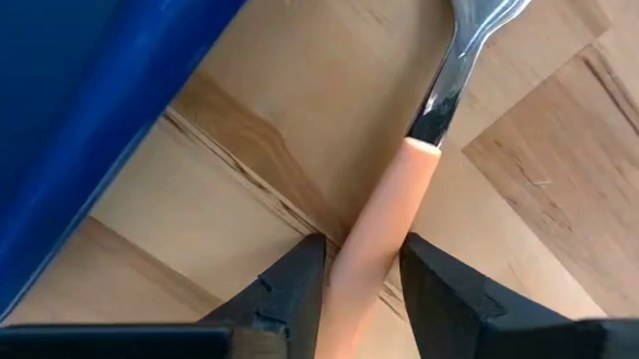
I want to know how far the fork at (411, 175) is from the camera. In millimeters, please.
Approximately 87 millimeters.
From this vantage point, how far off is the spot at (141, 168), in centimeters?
Depth: 9.5 centimeters.
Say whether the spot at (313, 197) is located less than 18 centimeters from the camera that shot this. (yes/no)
Yes
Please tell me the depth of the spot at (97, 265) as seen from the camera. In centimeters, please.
Maybe 11.0 centimeters.
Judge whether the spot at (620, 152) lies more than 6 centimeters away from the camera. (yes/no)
Yes
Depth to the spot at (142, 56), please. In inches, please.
Somewhere near 2.5 inches.
